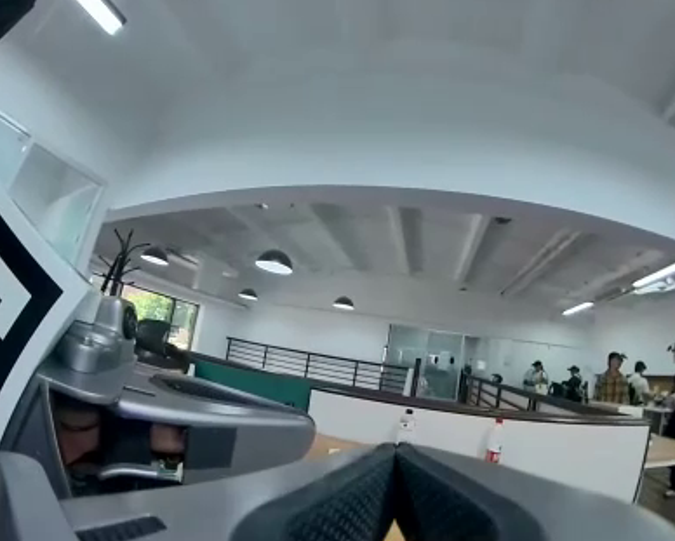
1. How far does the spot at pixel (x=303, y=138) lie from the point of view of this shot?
6.1 feet
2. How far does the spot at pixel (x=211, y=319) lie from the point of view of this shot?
19.4 feet
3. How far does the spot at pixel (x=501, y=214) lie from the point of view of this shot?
4.6 feet
